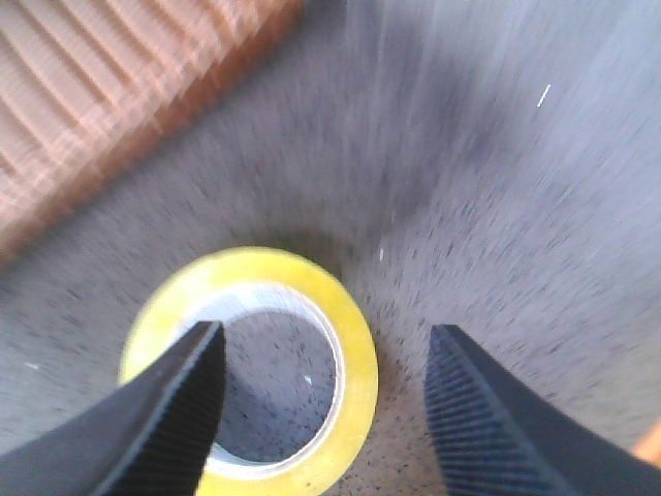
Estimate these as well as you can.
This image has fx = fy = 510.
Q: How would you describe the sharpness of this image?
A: The image is somewhat soft and blurry, particularly toward the upper part of the frame.
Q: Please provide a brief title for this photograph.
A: Gripper Above a Dark Surface
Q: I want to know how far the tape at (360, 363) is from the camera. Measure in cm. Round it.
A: about 23 centimetres
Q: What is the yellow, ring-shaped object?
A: It appears to be a roll of yellow tape.
